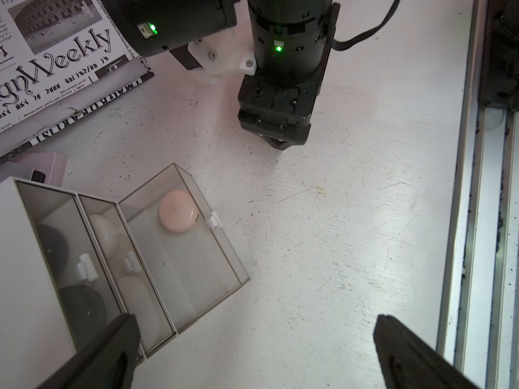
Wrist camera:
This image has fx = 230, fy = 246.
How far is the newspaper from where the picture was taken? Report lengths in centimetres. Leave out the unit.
28.6
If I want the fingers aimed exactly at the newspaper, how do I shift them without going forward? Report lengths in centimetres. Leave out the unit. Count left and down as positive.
(+30.4, -11.3)
